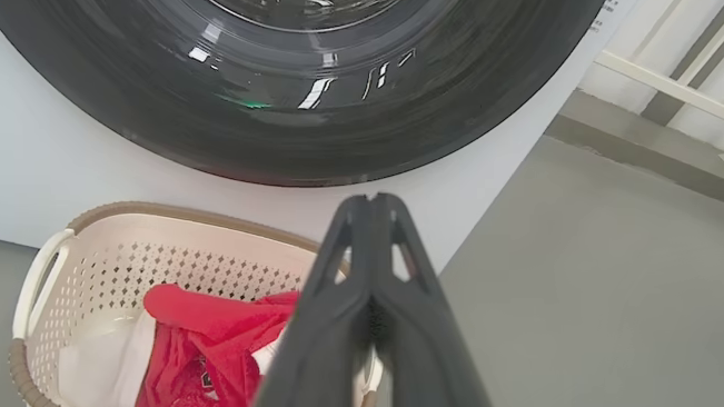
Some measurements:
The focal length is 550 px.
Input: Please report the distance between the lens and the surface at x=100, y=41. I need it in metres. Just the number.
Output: 0.4
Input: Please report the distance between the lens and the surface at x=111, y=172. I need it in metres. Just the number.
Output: 0.5
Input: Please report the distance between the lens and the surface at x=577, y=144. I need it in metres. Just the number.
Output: 1.5
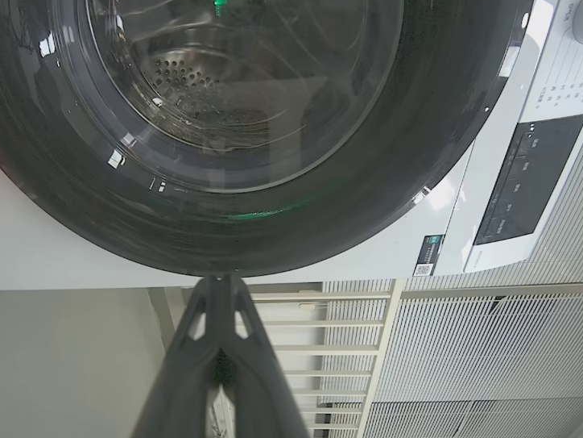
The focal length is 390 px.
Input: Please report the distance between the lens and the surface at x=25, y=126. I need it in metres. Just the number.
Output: 0.4
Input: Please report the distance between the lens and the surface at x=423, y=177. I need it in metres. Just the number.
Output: 0.4
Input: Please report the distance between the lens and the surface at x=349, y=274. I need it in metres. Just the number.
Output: 0.5
